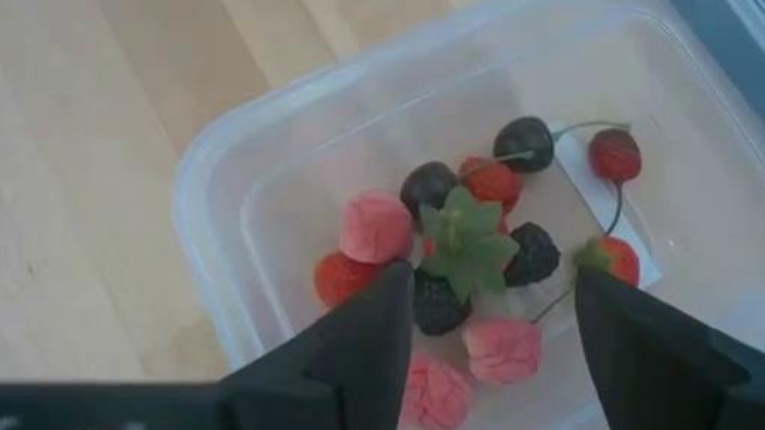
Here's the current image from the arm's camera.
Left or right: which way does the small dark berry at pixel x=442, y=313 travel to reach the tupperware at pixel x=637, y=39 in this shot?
right
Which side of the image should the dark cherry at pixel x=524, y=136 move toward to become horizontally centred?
left
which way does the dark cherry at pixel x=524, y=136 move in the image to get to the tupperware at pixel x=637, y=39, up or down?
up
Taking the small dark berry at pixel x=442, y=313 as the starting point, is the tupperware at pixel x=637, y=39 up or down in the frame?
up
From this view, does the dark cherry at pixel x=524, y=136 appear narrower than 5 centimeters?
yes
